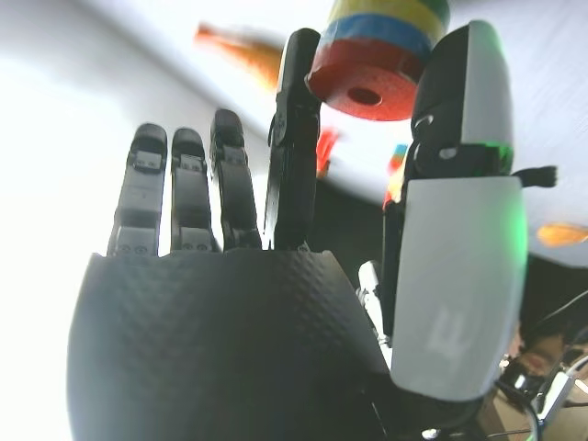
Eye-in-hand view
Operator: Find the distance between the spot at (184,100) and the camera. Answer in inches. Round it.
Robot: 14 inches.
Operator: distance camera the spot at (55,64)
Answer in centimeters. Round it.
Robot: Its depth is about 25 centimeters.
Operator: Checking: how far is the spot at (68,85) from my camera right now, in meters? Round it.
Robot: 0.27 meters, roughly.
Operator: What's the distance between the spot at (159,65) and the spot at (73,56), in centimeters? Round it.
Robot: Roughly 8 centimeters in a straight line.
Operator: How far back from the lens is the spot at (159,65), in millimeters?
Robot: About 321 millimeters.
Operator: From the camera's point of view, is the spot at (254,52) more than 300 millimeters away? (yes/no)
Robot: no
